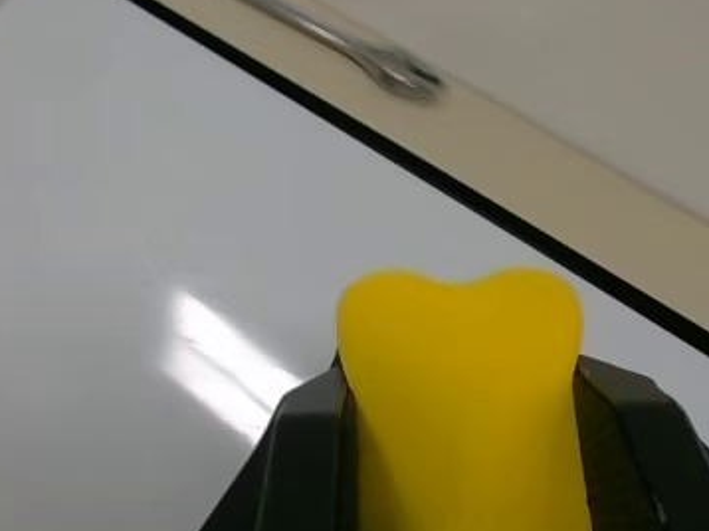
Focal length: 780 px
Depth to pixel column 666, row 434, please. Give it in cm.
around 7.6 centimeters
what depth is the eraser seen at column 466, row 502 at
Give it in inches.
around 3.4 inches
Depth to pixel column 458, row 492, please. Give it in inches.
around 3.4 inches
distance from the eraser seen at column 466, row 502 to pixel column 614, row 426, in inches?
around 0.8 inches
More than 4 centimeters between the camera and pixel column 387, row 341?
yes
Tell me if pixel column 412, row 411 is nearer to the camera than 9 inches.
yes
